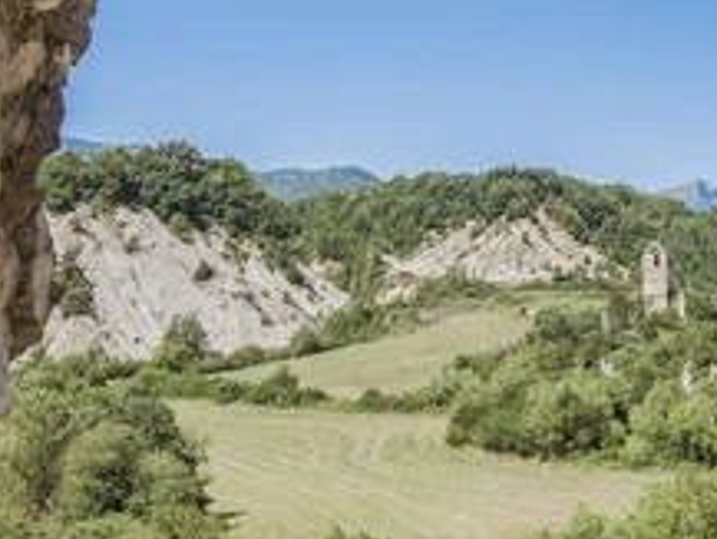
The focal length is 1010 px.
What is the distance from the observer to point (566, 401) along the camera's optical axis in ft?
175

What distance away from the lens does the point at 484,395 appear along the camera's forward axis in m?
58.0

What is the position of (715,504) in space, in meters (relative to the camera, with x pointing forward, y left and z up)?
(34.37, -12.45, -8.21)

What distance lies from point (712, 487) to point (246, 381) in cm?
3985

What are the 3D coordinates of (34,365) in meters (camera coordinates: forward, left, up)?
(67.11, 18.24, -5.35)

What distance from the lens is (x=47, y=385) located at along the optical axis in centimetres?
5985

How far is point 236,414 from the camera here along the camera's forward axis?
2460 inches

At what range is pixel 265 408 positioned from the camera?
2559 inches

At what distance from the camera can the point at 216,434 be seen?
188 ft

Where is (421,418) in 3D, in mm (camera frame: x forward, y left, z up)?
(62551, -4186, -8788)

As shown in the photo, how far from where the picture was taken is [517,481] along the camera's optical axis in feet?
157

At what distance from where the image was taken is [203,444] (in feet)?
150

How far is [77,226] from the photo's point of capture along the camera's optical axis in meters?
82.2
